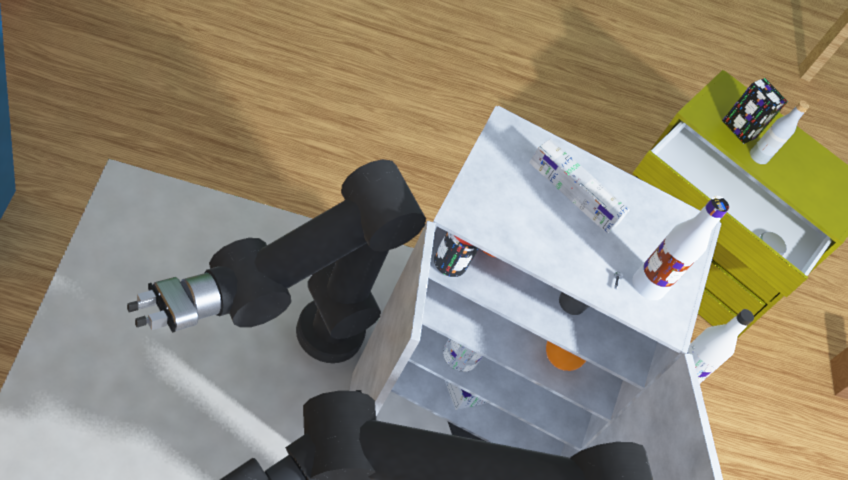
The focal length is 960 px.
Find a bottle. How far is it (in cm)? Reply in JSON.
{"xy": [678, 251], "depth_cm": 150.1}
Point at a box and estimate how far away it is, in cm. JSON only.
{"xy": [578, 186], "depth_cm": 165.0}
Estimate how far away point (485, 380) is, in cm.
190.3
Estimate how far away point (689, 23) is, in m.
4.211
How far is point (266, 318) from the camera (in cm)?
171.1
